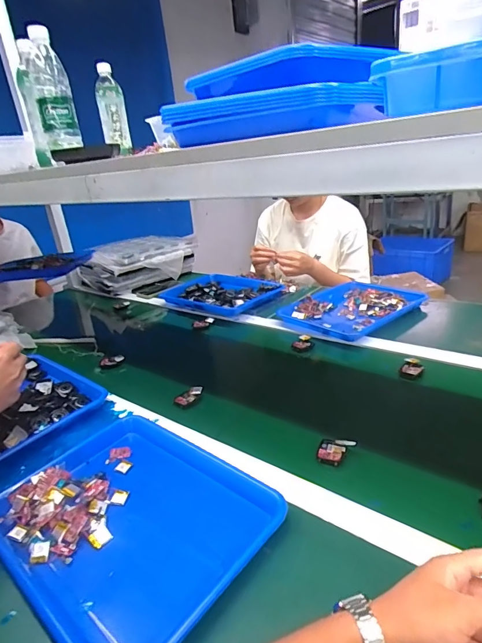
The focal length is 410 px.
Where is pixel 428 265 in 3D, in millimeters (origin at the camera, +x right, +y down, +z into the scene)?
(1195, -359, 2583)

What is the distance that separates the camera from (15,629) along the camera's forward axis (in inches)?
18.02

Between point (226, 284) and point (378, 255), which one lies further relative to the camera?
point (378, 255)

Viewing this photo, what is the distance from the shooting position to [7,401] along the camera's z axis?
578mm

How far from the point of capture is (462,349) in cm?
84.0

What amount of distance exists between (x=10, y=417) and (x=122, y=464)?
0.247m

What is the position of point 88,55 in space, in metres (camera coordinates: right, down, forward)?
(-0.325, -0.566, 0.864)

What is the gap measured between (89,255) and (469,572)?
1258mm

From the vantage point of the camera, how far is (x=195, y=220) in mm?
2537

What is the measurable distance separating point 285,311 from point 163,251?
588 millimetres

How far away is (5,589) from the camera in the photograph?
458 millimetres

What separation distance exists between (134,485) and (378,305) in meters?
0.703

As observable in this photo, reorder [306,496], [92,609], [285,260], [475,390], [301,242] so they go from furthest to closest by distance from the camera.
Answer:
[301,242]
[285,260]
[475,390]
[306,496]
[92,609]

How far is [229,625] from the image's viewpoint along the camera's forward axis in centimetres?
39.7

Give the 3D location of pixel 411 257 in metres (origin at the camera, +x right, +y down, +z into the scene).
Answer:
(1.100, -0.411, 2.610)

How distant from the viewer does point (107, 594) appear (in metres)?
0.416

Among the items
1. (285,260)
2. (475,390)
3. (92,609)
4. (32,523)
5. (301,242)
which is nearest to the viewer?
(92,609)

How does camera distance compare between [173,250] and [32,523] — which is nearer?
[32,523]

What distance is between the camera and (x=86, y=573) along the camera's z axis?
0.437 m

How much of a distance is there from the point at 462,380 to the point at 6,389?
0.833 meters

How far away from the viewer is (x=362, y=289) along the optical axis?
1061mm

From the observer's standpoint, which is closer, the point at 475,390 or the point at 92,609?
the point at 92,609
